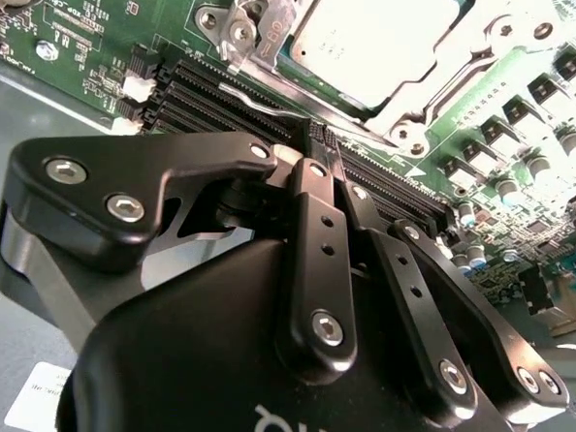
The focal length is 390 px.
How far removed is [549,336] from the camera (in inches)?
7.69

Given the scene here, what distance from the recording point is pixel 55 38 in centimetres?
14.7

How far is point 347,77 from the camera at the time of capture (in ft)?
0.443

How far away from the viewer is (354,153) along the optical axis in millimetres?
167

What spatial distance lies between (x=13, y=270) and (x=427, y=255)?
0.109 meters

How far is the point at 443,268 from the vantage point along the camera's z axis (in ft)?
0.381

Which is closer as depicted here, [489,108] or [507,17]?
[507,17]

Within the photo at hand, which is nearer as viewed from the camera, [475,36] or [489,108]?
[475,36]

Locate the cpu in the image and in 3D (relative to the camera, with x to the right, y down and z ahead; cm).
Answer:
(378, 32), at (2.9, -5.9, 12.3)

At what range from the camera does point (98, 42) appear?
0.480 feet

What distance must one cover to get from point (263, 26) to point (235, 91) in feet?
0.096

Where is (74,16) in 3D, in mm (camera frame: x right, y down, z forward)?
(-80, -74, 140)

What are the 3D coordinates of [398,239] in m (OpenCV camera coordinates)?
(0.032, 0.007, 0.114)

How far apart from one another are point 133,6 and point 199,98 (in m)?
0.039

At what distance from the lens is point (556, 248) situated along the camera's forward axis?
191mm

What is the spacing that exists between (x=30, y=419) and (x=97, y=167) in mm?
75

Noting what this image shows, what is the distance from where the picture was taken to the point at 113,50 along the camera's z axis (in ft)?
0.485

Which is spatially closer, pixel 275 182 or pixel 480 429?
pixel 480 429
